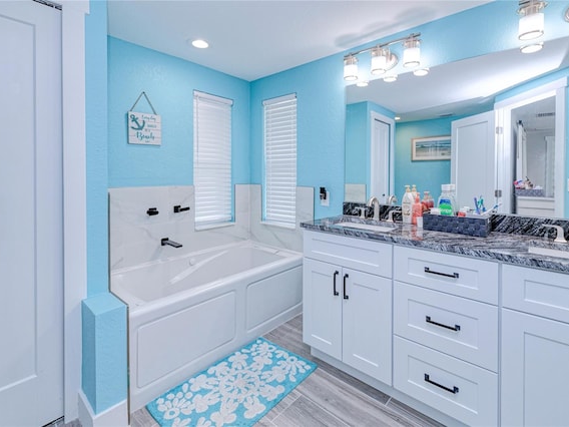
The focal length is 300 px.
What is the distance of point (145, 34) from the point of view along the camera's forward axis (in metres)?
2.43

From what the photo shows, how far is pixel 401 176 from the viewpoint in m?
2.33

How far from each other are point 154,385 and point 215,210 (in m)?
1.81

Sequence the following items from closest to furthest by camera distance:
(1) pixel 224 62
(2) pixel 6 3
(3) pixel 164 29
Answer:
(2) pixel 6 3 < (3) pixel 164 29 < (1) pixel 224 62

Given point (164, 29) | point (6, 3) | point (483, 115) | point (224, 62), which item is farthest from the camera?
point (224, 62)

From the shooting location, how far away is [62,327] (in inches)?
63.6

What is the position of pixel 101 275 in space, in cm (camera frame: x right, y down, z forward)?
(-99, 33, 168)

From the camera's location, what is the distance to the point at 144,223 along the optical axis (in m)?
2.71

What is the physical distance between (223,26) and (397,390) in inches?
107

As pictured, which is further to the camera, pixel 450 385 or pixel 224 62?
pixel 224 62

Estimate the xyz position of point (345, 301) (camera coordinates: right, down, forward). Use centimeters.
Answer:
(39, 56, 191)

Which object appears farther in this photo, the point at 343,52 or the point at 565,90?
the point at 343,52

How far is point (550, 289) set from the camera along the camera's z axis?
3.85ft

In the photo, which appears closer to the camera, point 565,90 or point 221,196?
point 565,90

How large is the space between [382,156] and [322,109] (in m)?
0.79

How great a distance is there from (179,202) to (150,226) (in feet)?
1.13

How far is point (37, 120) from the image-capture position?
151cm

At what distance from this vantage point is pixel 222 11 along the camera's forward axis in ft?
6.81

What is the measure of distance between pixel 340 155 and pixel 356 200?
0.44 m

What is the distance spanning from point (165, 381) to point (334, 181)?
78.6 inches

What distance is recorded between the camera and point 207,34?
240 centimetres

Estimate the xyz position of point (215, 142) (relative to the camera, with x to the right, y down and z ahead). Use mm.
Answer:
(-723, -751, 3255)

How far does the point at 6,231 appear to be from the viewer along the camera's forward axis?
1450mm
